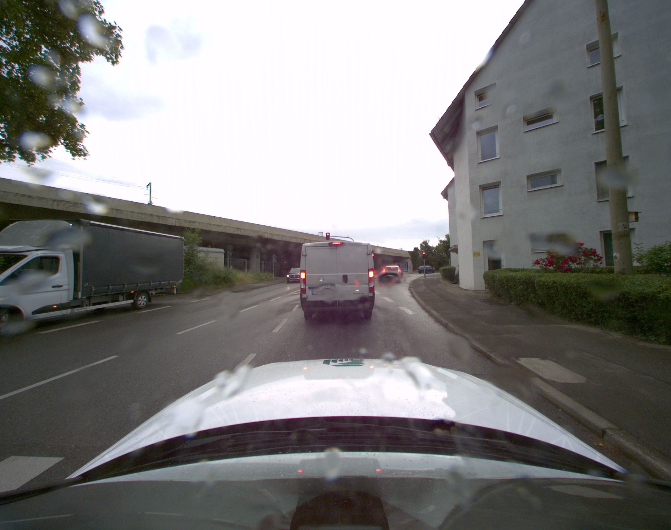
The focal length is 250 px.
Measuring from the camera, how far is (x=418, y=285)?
1751 cm

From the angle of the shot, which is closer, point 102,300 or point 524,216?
point 102,300

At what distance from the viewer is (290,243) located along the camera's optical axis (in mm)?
40771

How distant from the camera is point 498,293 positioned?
31.4 ft

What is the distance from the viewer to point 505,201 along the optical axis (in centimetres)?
1168

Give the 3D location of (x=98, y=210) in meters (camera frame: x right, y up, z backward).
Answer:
(-21.12, 4.57, -21.93)

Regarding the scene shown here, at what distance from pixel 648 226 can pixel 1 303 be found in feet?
65.0

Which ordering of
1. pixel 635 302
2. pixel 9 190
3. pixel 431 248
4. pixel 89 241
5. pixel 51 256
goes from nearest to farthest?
pixel 635 302, pixel 51 256, pixel 89 241, pixel 9 190, pixel 431 248

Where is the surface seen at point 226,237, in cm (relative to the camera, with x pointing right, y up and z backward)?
(-1508, 343, -3328)

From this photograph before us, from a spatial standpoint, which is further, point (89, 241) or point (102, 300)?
point (102, 300)

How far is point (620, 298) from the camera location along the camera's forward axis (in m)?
4.54

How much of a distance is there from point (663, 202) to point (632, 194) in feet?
2.71

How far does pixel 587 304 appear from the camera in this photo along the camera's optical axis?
5309 mm

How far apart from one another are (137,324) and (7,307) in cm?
288

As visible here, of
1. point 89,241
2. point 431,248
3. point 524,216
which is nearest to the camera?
point 89,241

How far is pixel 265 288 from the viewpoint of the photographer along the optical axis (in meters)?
19.9

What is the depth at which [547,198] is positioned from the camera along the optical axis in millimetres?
10756

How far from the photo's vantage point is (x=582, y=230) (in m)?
10.1

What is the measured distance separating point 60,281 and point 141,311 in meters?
2.88

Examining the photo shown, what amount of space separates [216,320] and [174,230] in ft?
87.3

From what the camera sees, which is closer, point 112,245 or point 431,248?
point 112,245

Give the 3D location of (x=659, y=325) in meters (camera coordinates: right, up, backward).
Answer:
(5.22, -1.00, -4.10)

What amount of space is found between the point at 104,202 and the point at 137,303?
61.5 ft
